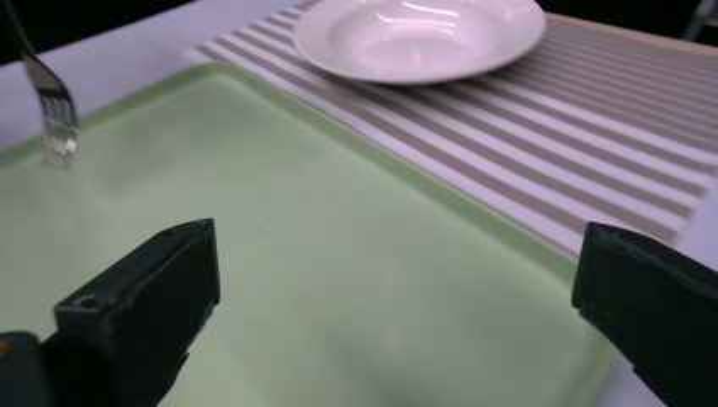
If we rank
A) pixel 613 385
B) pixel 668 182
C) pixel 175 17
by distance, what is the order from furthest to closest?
pixel 175 17 > pixel 668 182 > pixel 613 385

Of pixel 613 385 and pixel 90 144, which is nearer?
pixel 613 385

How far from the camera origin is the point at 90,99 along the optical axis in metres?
0.349

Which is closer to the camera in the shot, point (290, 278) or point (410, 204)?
point (290, 278)

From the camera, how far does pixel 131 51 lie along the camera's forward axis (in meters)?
0.414

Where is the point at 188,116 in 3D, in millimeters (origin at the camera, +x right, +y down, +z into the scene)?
(-142, -73, 307)

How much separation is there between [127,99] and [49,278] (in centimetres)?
17.4

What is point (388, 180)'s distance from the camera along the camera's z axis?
0.757 feet

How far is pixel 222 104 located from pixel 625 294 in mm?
311

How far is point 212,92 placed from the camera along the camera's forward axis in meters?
0.330

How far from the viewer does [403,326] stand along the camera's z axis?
168mm

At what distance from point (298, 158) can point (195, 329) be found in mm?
189

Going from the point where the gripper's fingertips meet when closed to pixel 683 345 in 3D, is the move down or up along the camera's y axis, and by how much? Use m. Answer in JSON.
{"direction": "down", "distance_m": 0.018}

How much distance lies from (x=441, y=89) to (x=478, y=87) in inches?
1.17

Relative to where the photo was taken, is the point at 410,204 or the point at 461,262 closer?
the point at 461,262

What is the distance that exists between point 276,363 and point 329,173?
0.121 meters

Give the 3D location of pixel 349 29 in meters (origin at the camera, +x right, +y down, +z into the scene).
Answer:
(-0.008, -0.169, 0.357)

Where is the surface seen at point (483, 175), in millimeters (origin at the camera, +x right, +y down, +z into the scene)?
(78, -17, 229)

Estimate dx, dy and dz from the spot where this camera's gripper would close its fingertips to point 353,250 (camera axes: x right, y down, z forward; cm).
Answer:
(-1.2, 1.9, 8.7)

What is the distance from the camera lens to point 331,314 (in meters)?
0.176

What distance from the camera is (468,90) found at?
29.4 centimetres

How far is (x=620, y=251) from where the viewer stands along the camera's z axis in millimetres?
74

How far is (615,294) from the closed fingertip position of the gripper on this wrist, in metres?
0.059

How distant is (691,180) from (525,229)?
0.107 meters

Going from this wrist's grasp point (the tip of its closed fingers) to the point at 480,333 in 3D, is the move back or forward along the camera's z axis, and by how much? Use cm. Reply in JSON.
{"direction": "forward", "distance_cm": 5.0}

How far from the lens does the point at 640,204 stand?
0.202 metres

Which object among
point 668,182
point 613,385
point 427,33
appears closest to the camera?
point 613,385
